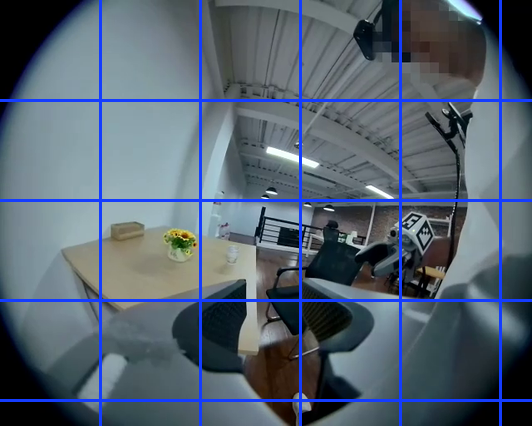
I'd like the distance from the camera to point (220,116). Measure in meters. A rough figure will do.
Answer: Roughly 1.4 metres
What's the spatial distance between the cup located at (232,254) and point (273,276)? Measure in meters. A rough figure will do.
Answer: Roughly 1.7 metres
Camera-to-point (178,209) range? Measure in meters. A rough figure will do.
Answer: Roughly 1.3 metres
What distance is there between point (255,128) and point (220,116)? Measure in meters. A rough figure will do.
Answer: Roughly 1.4 metres
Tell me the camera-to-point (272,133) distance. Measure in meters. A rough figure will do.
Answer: Roughly 2.6 metres
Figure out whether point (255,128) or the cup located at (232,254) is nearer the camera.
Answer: The cup located at (232,254)
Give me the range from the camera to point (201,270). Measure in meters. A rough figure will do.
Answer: Roughly 0.5 metres
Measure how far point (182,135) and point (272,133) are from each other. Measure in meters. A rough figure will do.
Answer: Roughly 2.2 metres
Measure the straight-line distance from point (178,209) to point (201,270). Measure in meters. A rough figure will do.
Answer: Roughly 1.1 metres
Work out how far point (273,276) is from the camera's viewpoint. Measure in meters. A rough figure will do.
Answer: Roughly 2.1 metres
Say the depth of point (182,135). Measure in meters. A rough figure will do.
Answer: Roughly 1.0 metres
